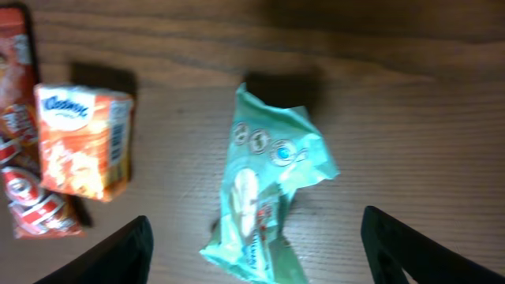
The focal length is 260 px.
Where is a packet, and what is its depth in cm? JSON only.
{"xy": [84, 113], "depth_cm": 15.7}
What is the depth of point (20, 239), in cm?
23.0
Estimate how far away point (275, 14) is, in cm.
15.6
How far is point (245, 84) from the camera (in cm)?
16.7
